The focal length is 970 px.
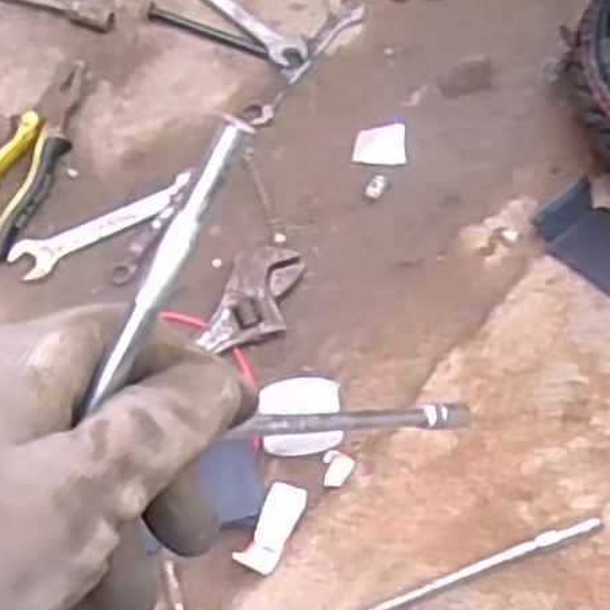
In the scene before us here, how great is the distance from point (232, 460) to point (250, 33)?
0.387 m

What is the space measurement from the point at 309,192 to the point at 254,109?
90 mm

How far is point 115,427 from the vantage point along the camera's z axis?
242mm

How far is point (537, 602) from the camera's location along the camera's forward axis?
0.610 meters

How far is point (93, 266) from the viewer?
802 mm

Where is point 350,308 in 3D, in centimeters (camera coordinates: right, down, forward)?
(3.6, 0.3, 77.8)

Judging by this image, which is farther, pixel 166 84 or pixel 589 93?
pixel 166 84

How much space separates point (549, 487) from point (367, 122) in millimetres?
361

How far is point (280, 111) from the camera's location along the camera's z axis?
853 mm

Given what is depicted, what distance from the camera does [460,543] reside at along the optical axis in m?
0.648

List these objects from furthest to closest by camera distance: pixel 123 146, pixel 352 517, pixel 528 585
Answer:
1. pixel 123 146
2. pixel 352 517
3. pixel 528 585

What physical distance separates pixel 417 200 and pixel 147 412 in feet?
1.944

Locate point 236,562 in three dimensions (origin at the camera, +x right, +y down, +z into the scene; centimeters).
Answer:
(-4.9, 18.4, 67.9)

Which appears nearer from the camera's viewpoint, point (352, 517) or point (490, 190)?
point (352, 517)

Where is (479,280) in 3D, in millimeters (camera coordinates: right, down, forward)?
(139, -19, 777)

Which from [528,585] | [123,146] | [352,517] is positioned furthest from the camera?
[123,146]

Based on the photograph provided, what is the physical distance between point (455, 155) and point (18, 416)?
0.642 m

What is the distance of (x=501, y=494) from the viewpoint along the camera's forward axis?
0.659 metres

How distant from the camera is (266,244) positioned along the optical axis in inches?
31.46

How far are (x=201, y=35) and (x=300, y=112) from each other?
118 millimetres

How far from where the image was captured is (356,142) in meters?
0.839

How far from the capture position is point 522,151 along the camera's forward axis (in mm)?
828
